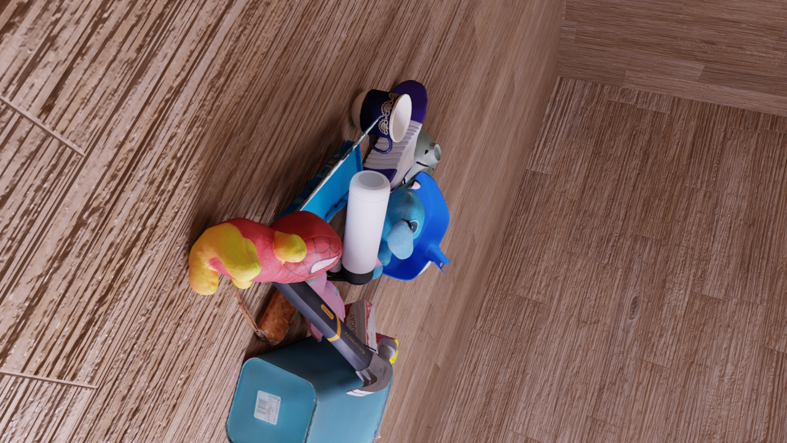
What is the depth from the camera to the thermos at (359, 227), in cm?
101.0
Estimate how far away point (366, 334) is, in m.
1.102
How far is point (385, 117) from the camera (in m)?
0.980
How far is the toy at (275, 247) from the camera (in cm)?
75.1
